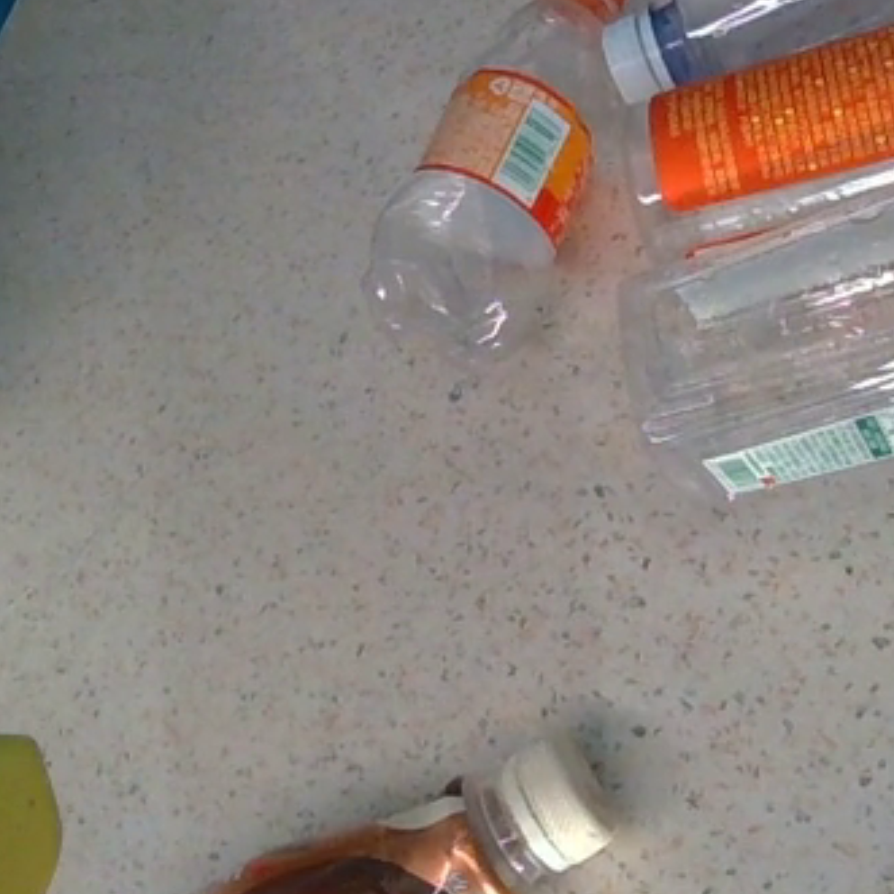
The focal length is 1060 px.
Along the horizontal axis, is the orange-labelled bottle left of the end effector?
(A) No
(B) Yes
(A)
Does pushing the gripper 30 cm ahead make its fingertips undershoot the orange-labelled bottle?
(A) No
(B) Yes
(A)
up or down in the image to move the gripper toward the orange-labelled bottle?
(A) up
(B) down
(A)
